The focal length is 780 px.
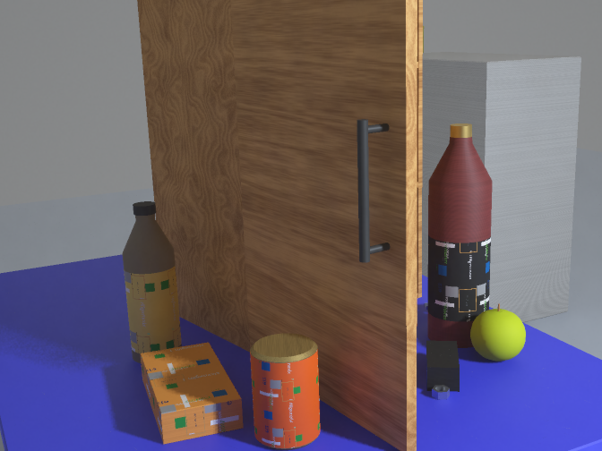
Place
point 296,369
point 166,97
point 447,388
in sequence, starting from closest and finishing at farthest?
point 296,369 < point 447,388 < point 166,97

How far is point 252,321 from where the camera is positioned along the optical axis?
107.6 cm

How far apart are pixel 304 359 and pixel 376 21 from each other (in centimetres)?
35.6

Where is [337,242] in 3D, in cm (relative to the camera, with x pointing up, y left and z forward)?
(-2.0, -4.1, 87.1)

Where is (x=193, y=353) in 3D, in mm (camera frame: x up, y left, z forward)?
(-166, 141, 1026)

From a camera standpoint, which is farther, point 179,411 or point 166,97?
point 166,97

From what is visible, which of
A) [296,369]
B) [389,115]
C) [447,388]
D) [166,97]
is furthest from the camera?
[166,97]

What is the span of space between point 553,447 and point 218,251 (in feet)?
1.748

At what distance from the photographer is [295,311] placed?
974 millimetres

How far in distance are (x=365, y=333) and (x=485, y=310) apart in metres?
0.309

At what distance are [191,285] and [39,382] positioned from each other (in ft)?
0.878

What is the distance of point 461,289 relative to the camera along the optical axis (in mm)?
1076

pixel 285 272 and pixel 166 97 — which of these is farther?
pixel 166 97

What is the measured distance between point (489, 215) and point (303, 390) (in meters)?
0.396

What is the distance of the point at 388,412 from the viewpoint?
33.23 inches

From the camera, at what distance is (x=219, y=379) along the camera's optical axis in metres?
0.945

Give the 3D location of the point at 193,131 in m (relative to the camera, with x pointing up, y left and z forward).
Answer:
(0.135, 0.153, 1.123)

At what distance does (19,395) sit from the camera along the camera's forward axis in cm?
101.5

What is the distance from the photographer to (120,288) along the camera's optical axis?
141.3 centimetres

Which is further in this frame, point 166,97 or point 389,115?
point 166,97

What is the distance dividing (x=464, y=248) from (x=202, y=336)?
0.411 meters

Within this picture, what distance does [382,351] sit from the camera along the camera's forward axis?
2.739ft

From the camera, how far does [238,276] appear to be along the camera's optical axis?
43.37 inches
